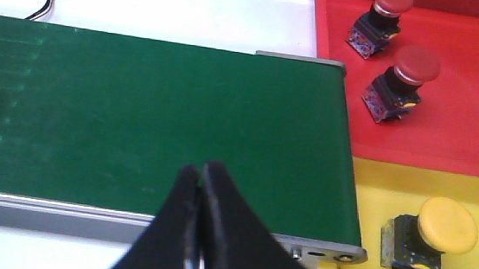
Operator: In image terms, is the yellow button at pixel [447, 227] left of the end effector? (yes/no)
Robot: No.
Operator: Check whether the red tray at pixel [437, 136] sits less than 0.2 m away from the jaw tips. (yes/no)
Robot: No.
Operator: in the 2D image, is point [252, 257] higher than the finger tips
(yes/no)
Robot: No.
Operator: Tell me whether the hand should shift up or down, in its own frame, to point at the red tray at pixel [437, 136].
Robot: down
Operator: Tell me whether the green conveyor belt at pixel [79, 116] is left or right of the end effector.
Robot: left
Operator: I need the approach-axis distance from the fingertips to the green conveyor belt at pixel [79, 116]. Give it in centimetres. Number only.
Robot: 19
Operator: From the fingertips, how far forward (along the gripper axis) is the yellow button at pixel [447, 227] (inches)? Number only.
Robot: 5
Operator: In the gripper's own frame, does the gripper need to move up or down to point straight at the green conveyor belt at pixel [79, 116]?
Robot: down
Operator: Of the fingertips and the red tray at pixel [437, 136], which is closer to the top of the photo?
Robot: The red tray at pixel [437, 136].
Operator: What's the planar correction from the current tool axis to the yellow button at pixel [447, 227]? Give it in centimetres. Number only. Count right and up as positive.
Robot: [16, -12]
